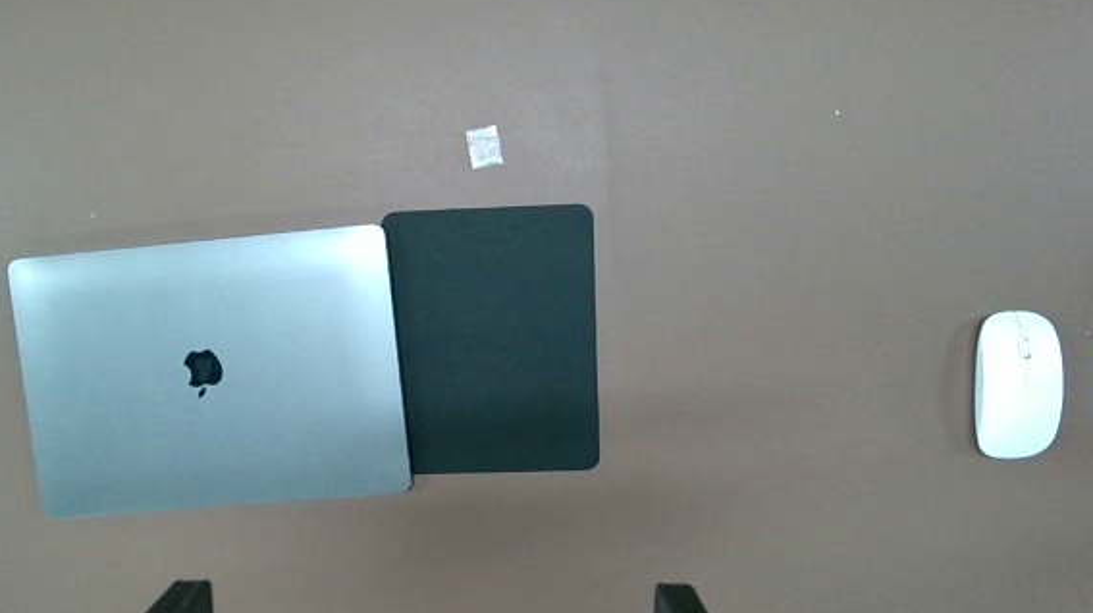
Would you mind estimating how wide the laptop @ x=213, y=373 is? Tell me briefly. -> 20.8 cm
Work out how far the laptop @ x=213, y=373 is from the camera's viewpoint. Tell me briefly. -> Roughly 58.4 cm from the viewpoint.
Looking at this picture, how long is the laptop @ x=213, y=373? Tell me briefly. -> About 30.2 cm.
